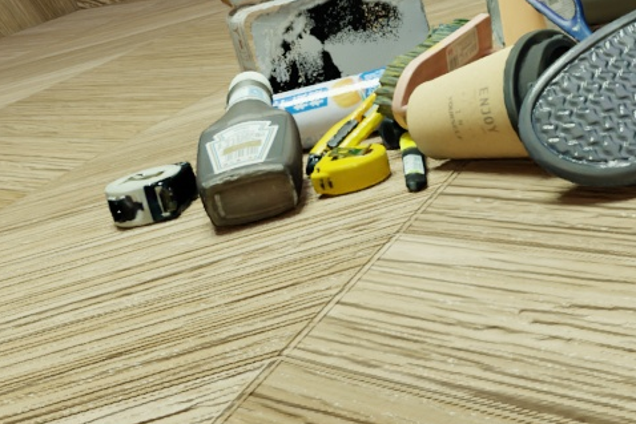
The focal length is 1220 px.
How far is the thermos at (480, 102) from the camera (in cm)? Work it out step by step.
Edges: (407, 124), (575, 44)
Real size across the view ≈ 13.3 cm
Size in pixels = sqrt((575 - 407)^2 + (124 - 44)^2) = 186 px
Depth = focal length * real size / size in pixels = 1220 * 13.3 / 186 = 87.2 cm
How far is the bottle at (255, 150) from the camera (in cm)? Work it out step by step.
Edges: (246, 71), (246, 224)
Real size across the view ≈ 12.0 cm
Size in pixels = 224 - 71 = 153 px
Depth = focal length * real size / size in pixels = 1220 * 12.0 / 153 = 95.7 cm
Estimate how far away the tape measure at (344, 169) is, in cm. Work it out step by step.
Edges: (308, 178), (389, 161)
Real size across the view ≈ 6.2 cm
Size in pixels = sqrt((389 - 308)^2 + (178 - 161)^2) = 83 px
Depth = focal length * real size / size in pixels = 1220 * 6.2 / 83 = 91.1 cm
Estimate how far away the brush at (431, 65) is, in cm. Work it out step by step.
Edges: (379, 111), (488, 14)
Real size across the view ≈ 11.8 cm
Size in pixels = sqrt((488 - 379)^2 + (111 - 14)^2) = 146 px
Depth = focal length * real size / size in pixels = 1220 * 11.8 / 146 = 98.6 cm
